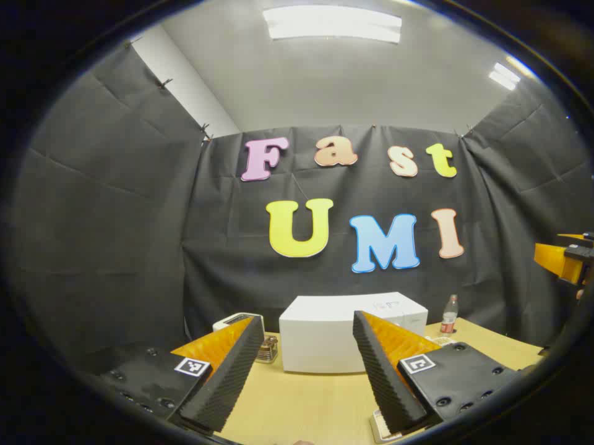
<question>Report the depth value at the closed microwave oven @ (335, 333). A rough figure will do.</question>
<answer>47 centimetres</answer>
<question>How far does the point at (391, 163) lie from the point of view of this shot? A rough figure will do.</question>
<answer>106 centimetres</answer>
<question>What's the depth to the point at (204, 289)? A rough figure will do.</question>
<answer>95 centimetres</answer>
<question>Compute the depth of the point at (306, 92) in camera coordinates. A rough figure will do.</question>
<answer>202 centimetres</answer>
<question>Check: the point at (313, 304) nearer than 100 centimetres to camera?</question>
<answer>yes</answer>
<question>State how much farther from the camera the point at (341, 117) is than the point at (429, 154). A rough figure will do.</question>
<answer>129 centimetres</answer>
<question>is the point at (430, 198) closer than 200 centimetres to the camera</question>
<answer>yes</answer>
